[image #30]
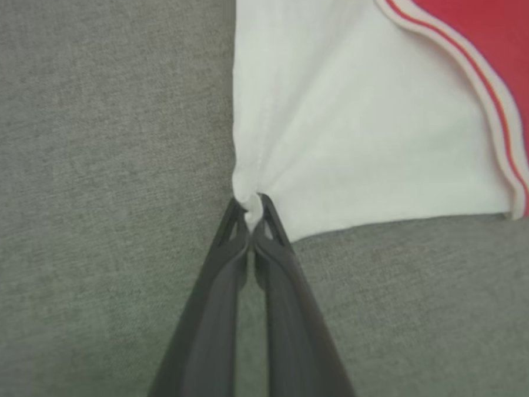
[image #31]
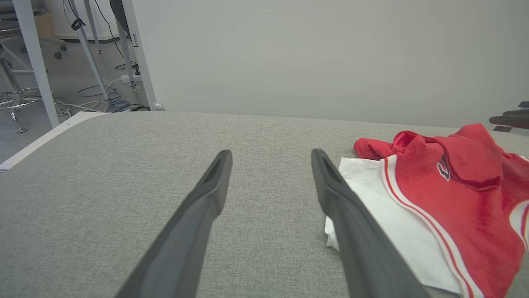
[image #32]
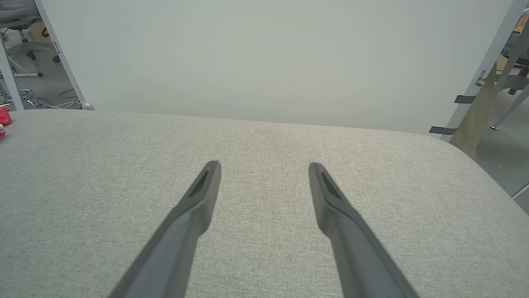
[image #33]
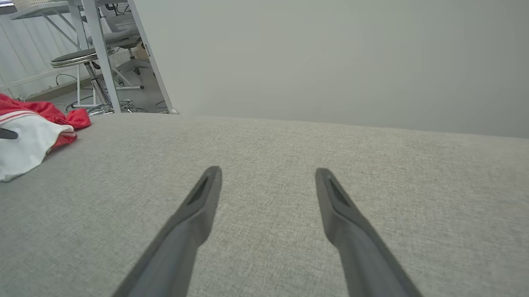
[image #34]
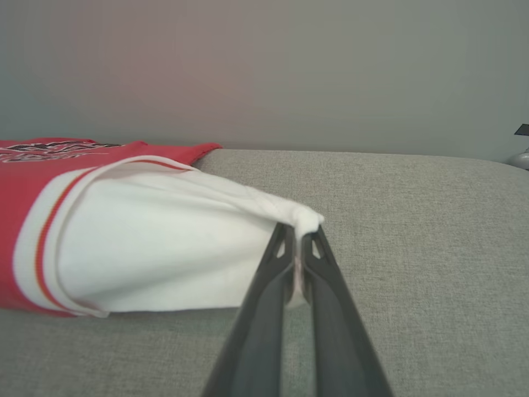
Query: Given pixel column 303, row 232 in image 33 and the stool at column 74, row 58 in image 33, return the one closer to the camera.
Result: Pixel column 303, row 232 in image 33 is closer.
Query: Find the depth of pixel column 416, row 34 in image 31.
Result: Somewhere near 49.1 centimeters.
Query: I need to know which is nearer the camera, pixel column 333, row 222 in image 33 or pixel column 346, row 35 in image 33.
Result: Looks like pixel column 333, row 222 in image 33.
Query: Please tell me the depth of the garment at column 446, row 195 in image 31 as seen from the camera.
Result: Its depth is about 23.8 centimeters.
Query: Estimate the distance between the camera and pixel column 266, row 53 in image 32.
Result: Maybe 56.6 centimeters.
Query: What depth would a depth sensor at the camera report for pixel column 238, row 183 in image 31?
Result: Close to 24.6 centimeters.
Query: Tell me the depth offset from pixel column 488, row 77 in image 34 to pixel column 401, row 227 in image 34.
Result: That's about -12.0 centimeters.
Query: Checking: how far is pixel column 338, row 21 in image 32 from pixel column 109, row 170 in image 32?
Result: 53.9 centimeters
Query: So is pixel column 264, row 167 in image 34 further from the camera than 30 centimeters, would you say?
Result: No
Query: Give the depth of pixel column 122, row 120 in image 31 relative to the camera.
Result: That's 37.4 centimeters.
